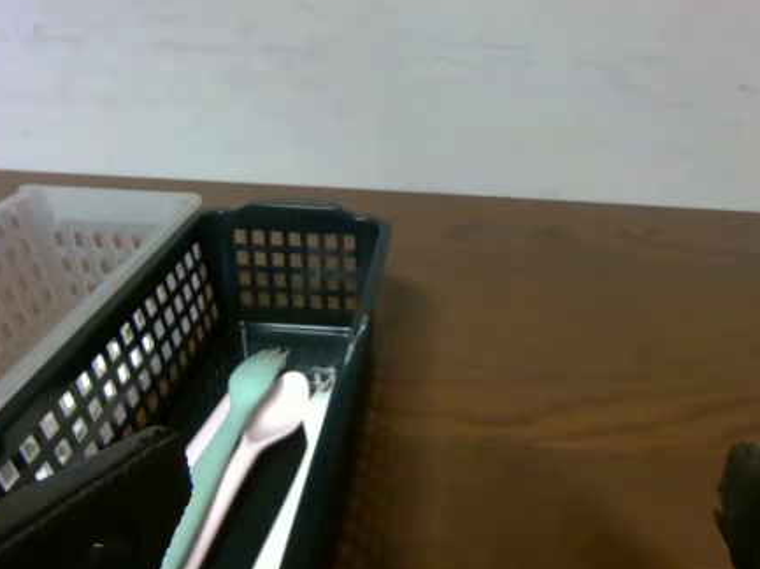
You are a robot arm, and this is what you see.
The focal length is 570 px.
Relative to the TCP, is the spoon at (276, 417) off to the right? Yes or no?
no
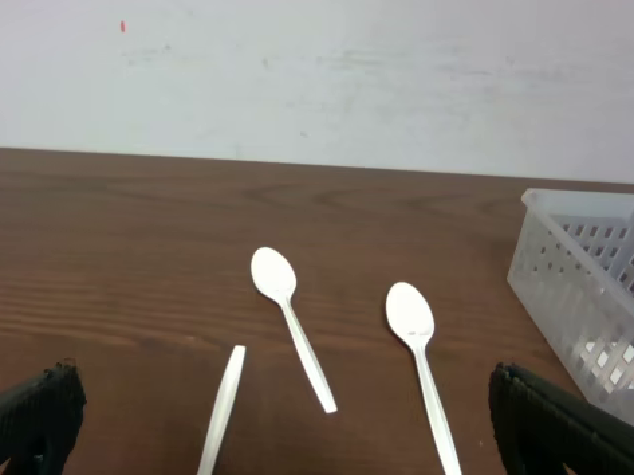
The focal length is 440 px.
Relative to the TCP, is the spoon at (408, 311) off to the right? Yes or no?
yes
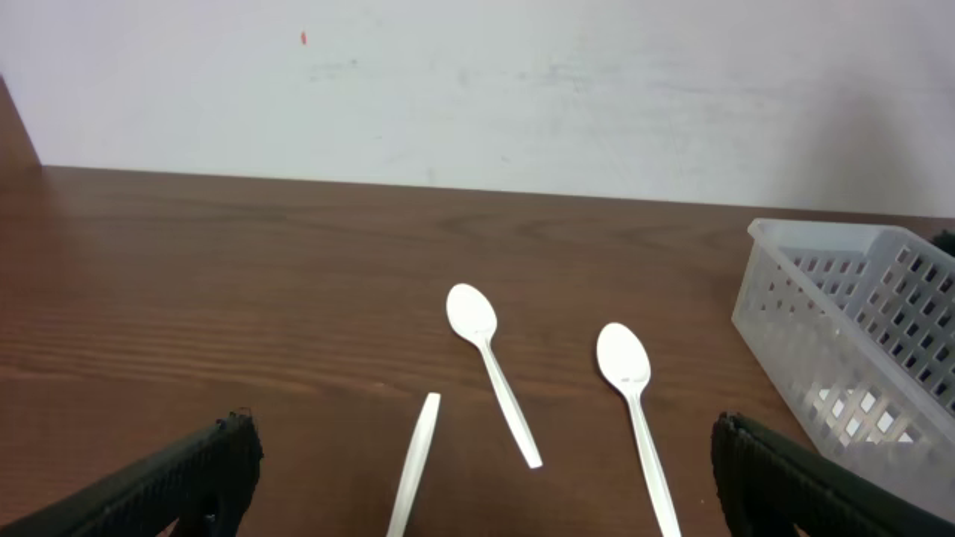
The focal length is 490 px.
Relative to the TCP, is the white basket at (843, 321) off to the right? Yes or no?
yes
